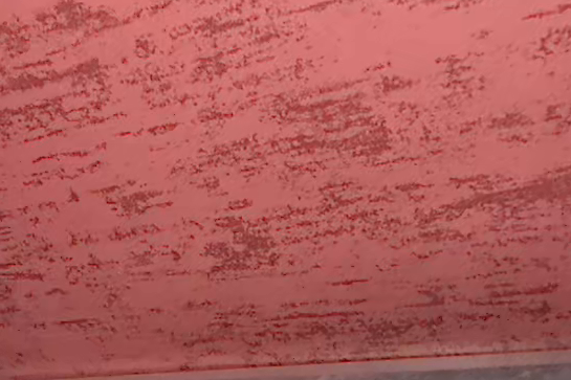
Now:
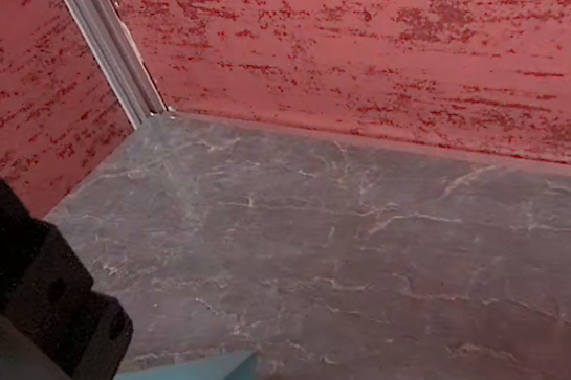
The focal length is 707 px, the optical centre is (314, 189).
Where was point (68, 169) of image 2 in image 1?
out of view
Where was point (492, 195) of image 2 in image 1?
out of view
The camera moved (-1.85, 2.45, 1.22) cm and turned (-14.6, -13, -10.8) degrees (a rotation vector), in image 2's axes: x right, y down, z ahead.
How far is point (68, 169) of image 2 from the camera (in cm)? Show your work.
Same point in image 1: out of view, so can't triangulate
Depth by eye ≈ 83.2 cm
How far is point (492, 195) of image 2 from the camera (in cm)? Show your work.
Same point in image 1: out of view, so can't triangulate
Depth by eye ≈ 55.3 cm
